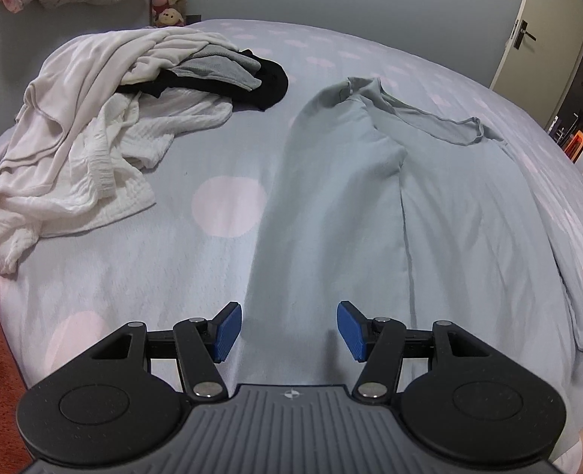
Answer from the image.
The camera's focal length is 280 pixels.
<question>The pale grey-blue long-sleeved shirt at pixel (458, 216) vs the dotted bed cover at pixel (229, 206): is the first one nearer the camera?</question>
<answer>No.</answer>
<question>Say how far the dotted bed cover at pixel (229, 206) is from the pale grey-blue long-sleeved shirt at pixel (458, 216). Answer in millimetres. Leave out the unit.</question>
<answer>248</answer>
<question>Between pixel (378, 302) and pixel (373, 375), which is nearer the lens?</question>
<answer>pixel (373, 375)</answer>
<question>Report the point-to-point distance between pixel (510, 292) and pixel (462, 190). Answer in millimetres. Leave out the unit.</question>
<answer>150</answer>
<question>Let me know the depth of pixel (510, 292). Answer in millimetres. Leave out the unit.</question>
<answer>220</answer>
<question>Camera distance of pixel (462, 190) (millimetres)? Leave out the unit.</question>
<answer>313</answer>
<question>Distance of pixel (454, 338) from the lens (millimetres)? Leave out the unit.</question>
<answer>84</answer>
